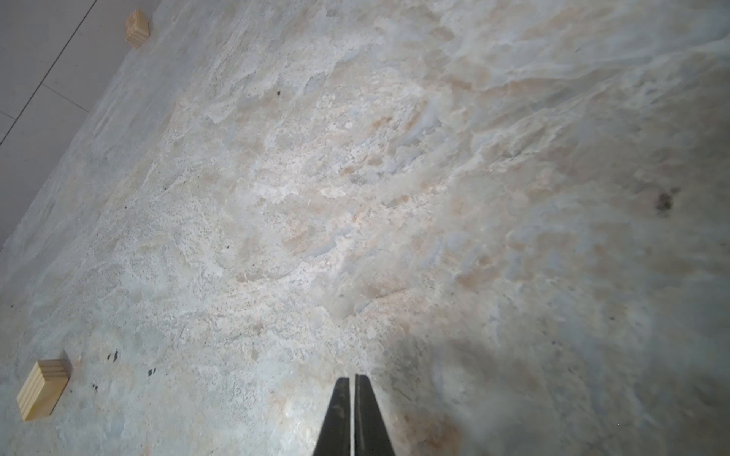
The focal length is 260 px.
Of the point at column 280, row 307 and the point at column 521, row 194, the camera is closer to the point at column 521, row 194.
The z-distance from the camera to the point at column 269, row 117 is 202 mm.
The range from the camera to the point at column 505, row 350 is 99 mm.
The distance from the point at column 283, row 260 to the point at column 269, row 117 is 115 mm.
